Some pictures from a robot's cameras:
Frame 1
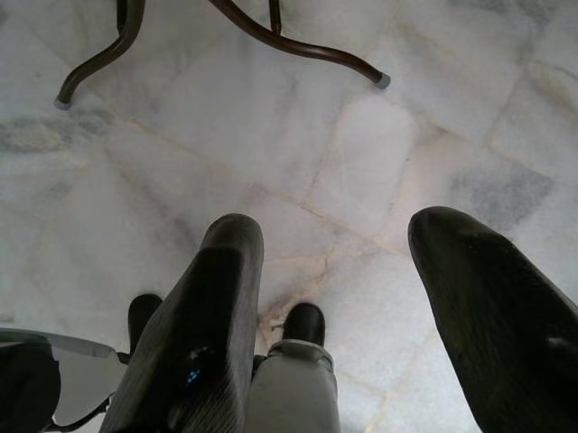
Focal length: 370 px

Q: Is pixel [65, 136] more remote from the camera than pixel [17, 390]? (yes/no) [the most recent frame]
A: yes
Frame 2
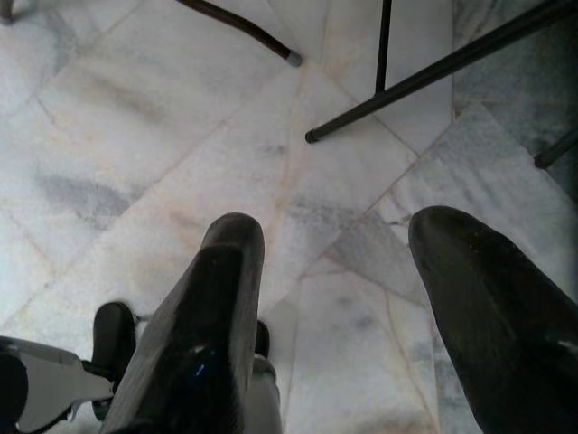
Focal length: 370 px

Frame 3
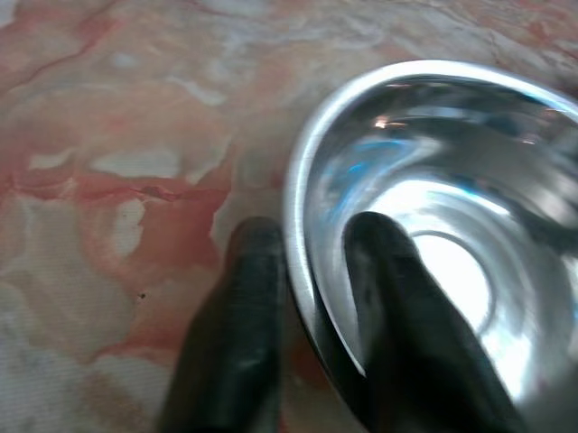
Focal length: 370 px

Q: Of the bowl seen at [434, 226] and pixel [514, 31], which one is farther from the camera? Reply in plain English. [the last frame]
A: Pixel [514, 31] lies farther out.
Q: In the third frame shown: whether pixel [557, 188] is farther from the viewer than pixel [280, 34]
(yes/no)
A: no
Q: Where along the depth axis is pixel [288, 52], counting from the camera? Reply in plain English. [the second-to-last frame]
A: 0.690 meters, roughly.
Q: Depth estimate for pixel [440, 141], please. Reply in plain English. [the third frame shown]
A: It's about 0.156 meters away.
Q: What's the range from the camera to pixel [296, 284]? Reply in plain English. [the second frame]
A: 0.650 meters from the camera.
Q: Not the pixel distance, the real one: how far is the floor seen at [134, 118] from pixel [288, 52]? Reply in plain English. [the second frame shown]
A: Approximately 0.320 meters.
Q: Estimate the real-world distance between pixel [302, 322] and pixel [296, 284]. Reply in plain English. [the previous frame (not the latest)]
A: Around 0.066 meters, point to point.
